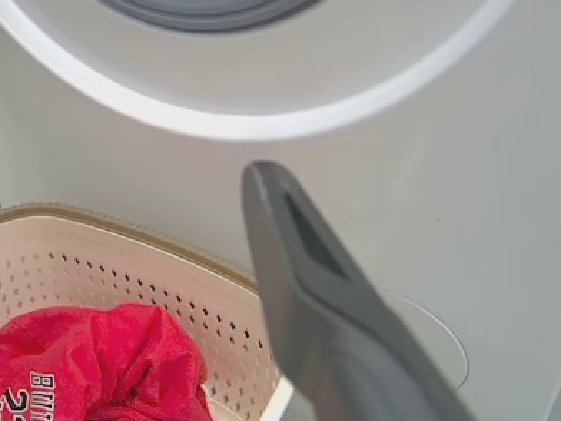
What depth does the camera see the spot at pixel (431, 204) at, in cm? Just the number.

46.8

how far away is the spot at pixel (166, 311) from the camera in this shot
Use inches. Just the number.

21.5

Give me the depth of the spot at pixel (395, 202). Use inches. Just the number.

18.8

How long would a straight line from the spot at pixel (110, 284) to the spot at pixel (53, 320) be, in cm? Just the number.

5.6

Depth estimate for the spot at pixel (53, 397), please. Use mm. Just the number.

454

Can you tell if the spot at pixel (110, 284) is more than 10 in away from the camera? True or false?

True

